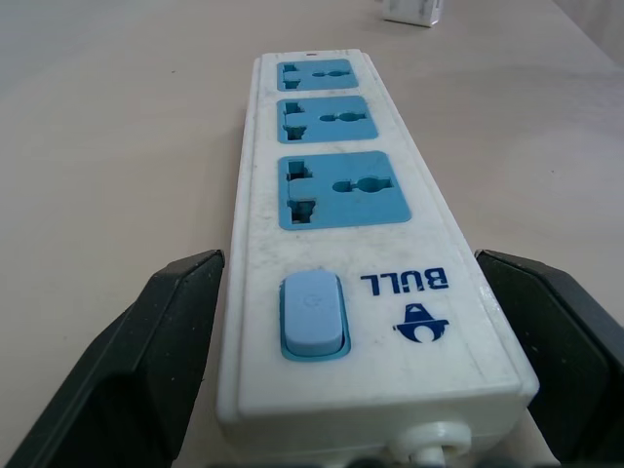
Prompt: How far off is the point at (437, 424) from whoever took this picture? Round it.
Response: around 7 cm

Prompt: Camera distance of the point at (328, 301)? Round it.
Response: around 7 cm

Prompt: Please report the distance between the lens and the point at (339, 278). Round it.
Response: around 8 cm

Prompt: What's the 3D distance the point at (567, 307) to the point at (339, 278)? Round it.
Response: around 4 cm

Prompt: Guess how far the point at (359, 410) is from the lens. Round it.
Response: around 7 cm

